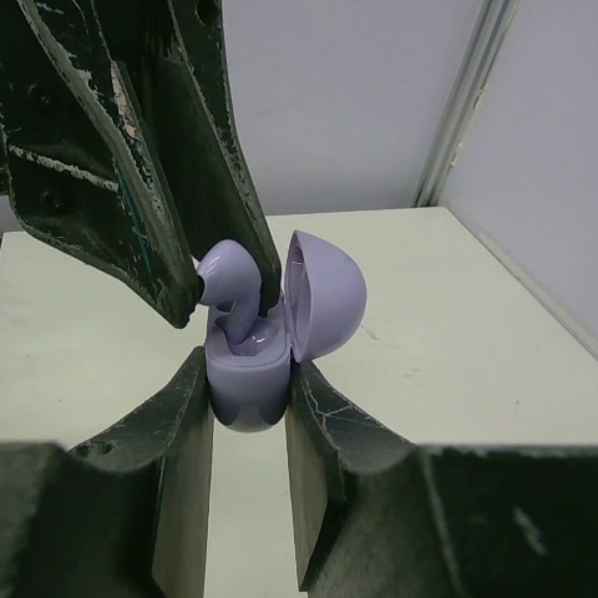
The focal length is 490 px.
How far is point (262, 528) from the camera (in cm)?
39.9
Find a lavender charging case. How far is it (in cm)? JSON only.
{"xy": [251, 349], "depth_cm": 11.8}
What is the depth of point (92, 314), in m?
0.562
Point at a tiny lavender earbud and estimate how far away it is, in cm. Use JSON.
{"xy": [228, 270], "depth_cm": 10.7}
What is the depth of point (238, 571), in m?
0.373
